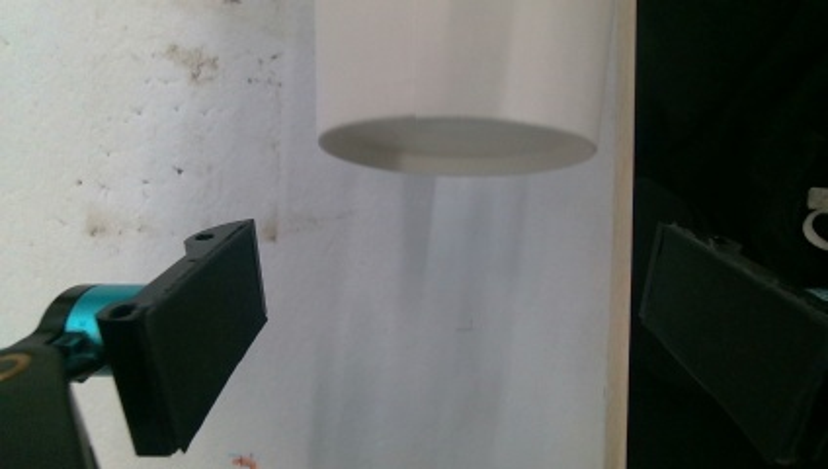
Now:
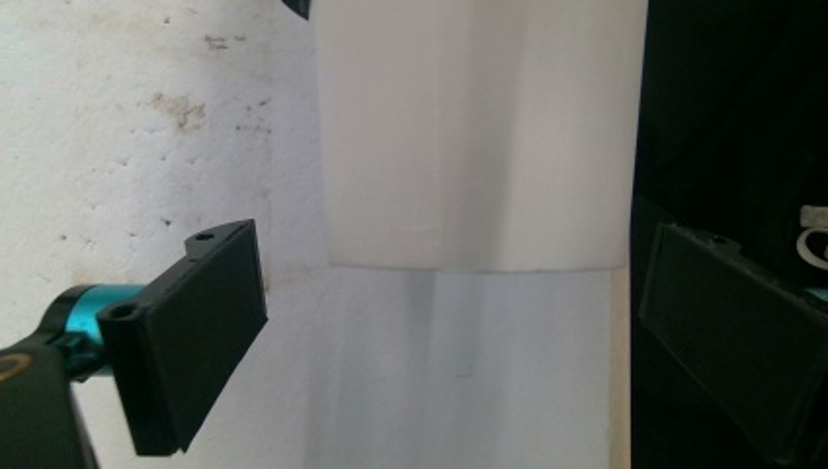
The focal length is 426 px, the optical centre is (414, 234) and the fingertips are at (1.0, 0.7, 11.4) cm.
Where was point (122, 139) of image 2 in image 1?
[137, 89]
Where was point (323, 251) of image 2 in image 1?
[328, 203]
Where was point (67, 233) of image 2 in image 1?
[83, 178]
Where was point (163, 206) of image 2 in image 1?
[175, 154]
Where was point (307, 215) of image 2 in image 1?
[314, 168]
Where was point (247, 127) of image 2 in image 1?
[258, 80]
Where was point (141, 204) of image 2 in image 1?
[154, 152]
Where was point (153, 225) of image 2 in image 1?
[165, 173]
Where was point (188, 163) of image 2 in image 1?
[200, 113]
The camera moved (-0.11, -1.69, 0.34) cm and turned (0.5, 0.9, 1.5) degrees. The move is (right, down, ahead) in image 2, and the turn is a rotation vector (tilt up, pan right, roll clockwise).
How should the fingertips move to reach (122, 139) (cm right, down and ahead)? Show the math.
Match in image 1: (137, 89)
Lens distortion: small
Corrected for the turn = (137, 89) rotated by (-0.5, -0.9, -1.5) degrees = (124, 99)
Shift in y = 99 - 139 = -40 px
Pixels from centre = 99 - 234 = -135 px
Depth = (focal length * move down - pixels from centre * move ahead) / shift = (426 * (-1.69) - (-135) * 0.34) / (-40) = (-719.94 - (-45.9)) / (-40) = -674.04 / (-40) = 16.9 cm
Right of the camera ≈ -11.8 cm
Down from the camera ≈ -3.8 cm
From the fingertips = (right, down, depth) - fingertips = (-11.8, -3.8, 16.9) - (1.0, 0.7, 11.4) = (-12.8, -4.5, 5.5) cm
Is that point where the fingertips would close? no
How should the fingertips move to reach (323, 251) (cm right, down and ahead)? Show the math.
Match in image 1: (328, 203)
Lens distortion: small
Corrected for the turn = (328, 203) rotated by (-0.5, -0.9, -1.5) degrees = (320, 209)
Shift in y = 209 - 251 = -42 px
Pixels from centre = 209 - 234 = -25 px
Depth = (focal length * move down - pixels from centre * move ahead) / shift = (426 * (-1.69) - (-25) * 0.34) / (-42) = (-719.94 - (-8.5)) / (-42) = -711.44 / (-42) = 16.9 cm
Right of the camera = (x - centre x) * depth / focal length = (323 - 414) * 16.9 / 426 = -3.6 cm
Down from the camera = (y - centre y) * depth / focal length = (251 - 234) * 16.9 / 426 = 0.7 cm
From the fingertips = (right, down, depth) - fingertips = (-3.6, 0.7, 16.9) - (1.0, 0.7, 11.4) = (-4.6, 0.0, 5.5) cm
Is that point where the fingertips would close? no
